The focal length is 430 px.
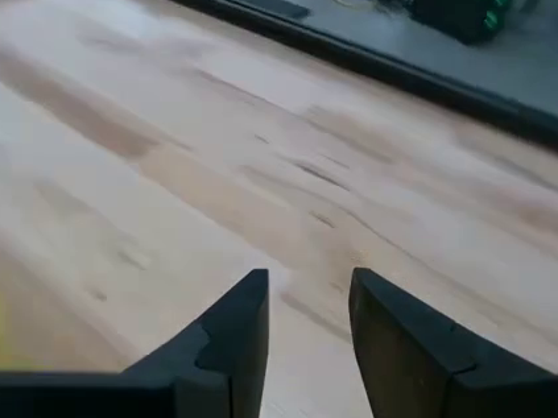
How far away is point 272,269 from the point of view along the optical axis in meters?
0.253

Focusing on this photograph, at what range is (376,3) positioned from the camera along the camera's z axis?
271.7 cm

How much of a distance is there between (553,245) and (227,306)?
270 millimetres

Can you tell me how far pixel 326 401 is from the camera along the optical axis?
20.2cm

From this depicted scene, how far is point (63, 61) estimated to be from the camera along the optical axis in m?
0.407

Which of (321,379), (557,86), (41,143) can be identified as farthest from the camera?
(557,86)

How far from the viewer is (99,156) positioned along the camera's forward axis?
0.315 metres

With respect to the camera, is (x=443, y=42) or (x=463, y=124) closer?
(x=463, y=124)

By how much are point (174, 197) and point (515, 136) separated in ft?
0.919

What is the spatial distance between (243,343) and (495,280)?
23.3 centimetres

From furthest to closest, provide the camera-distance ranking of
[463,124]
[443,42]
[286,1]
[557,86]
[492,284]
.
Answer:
[286,1] → [443,42] → [557,86] → [463,124] → [492,284]

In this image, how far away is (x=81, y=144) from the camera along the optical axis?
12.72 inches

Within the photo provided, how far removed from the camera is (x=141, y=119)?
348 mm

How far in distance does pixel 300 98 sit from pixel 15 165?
233 millimetres

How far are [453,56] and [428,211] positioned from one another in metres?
2.296

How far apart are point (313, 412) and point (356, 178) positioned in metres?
0.168

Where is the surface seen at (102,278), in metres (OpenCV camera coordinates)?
(-0.102, 0.040, 0.242)

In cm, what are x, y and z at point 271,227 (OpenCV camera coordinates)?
(-0.5, 1.2, 27.6)

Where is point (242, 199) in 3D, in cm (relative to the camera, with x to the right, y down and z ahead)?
(-2.5, -0.6, 29.1)

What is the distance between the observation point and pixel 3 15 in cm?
47.0

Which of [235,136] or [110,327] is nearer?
[110,327]

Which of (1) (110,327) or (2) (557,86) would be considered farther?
(2) (557,86)

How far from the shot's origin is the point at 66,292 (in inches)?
9.23
